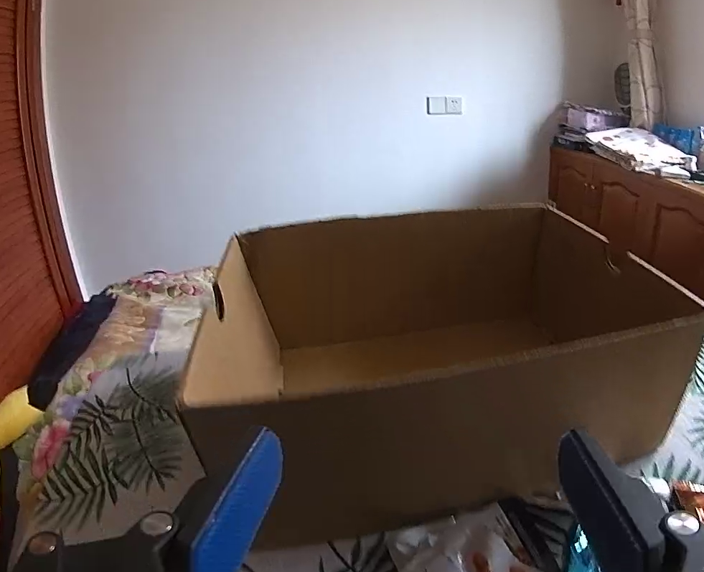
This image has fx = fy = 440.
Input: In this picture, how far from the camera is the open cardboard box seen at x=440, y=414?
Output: 0.6 ft
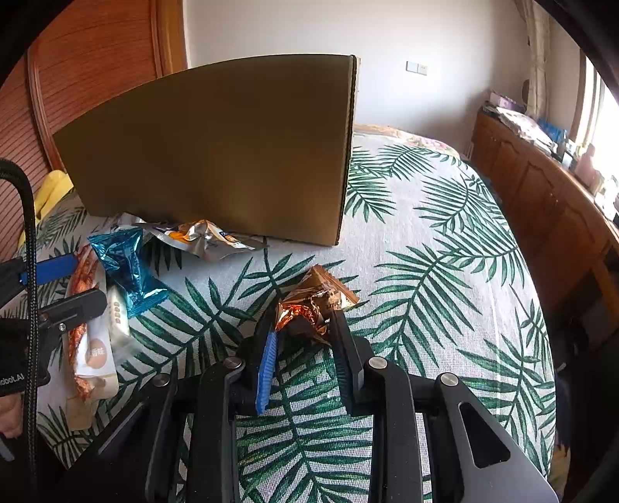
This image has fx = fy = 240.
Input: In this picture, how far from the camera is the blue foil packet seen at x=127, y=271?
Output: 0.4 ft
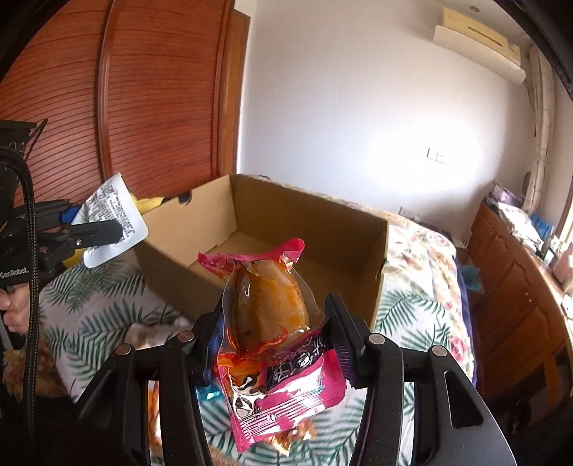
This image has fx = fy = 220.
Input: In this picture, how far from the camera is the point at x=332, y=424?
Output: 0.6 ft
